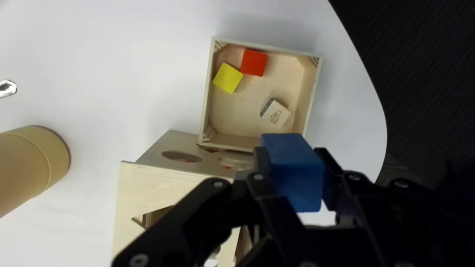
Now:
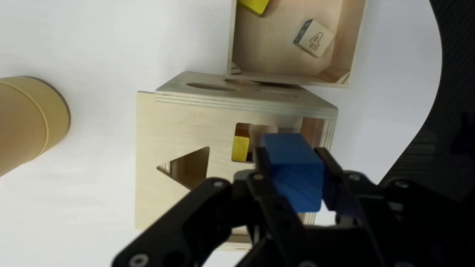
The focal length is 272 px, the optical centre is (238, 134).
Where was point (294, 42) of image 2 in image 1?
[260, 114]
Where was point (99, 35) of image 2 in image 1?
[101, 96]
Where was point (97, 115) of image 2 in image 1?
[93, 159]
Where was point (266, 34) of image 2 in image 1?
[238, 105]
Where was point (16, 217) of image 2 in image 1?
[15, 239]
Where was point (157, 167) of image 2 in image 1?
[132, 218]
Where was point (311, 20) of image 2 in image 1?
[273, 98]
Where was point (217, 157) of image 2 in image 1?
hidden
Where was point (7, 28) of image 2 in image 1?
[29, 87]
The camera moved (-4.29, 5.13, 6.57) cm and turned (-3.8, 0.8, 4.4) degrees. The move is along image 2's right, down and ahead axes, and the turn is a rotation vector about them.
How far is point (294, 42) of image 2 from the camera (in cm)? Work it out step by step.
Same point in image 1: (260, 114)
Lens distortion: small
With the camera's turn undone = (260, 114) rotated by (3.8, -0.8, -4.4) degrees = (254, 94)
Parallax in y = 94 - 42 = 52 px
Pixels from centre = 94 - 134 = -40 px
Depth = (focal length · move down - pixels from centre · move ahead) / parallax = (272 · 5.13 - (-40) · 6.57) / 52 = (1395.36 - (-262.8)) / 52 = 1658.16 / 52 = 31.9 cm
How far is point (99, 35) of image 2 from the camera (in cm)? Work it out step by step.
Same point in image 1: (101, 96)
Lens distortion: small
With the camera's turn undone = (101, 96) rotated by (3.8, -0.8, -4.4) degrees = (91, 88)
Parallax in y = 88 - 35 = 53 px
Pixels from centre = 88 - 134 = -46 px
Depth = (focal length · move down - pixels from centre · move ahead) / parallax = (272 · 5.13 - (-46) · 6.57) / 53 = (1395.36 - (-302.22)) / 53 = 1697.58 / 53 = 32.0 cm
